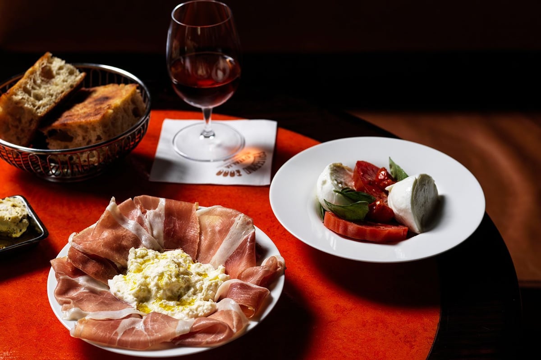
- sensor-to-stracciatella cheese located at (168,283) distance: 0.734m
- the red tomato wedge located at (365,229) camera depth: 0.804m
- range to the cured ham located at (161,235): 0.809m
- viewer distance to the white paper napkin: 0.994m
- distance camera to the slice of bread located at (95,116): 0.935m
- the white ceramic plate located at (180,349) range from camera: 0.685m
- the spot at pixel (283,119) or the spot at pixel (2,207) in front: The spot at pixel (2,207)
